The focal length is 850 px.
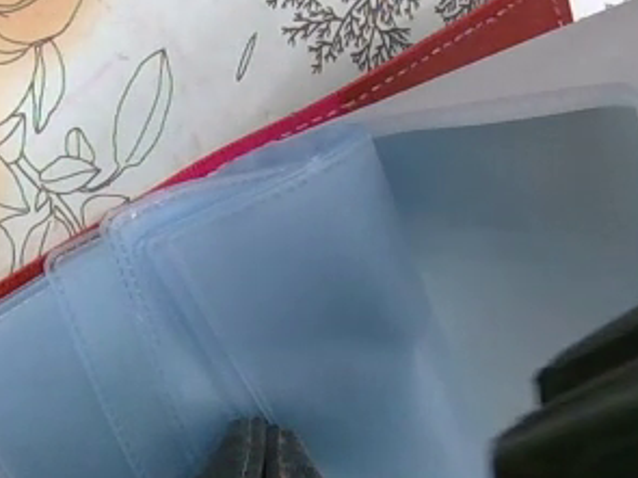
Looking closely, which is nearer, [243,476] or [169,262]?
[243,476]

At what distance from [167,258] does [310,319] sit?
0.094 feet

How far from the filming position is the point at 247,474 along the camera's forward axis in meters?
0.11

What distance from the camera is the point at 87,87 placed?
0.14m

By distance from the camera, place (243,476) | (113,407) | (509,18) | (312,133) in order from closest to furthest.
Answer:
(243,476) → (113,407) → (312,133) → (509,18)

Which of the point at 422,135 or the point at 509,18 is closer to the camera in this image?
the point at 422,135

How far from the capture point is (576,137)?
14.5 centimetres

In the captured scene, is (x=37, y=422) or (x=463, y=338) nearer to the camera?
(x=37, y=422)

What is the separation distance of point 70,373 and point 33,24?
53 millimetres

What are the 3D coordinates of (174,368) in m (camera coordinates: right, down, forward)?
(-0.024, 0.021, 0.138)

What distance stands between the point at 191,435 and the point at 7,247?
0.04m

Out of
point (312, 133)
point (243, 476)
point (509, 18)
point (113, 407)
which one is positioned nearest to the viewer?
point (243, 476)

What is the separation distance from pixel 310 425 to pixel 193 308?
0.03 m

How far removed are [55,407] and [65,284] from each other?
0.75 inches

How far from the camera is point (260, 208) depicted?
146 mm

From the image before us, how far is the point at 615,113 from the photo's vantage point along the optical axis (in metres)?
0.14

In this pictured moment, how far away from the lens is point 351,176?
0.15 m

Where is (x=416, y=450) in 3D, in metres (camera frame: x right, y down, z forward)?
(0.019, 0.041, 0.163)

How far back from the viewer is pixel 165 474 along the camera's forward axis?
0.446 ft

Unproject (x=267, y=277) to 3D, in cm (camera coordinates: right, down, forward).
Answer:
(-0.9, 0.7, 14.6)

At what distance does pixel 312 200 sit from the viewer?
0.15 metres

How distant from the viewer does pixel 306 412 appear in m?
0.15
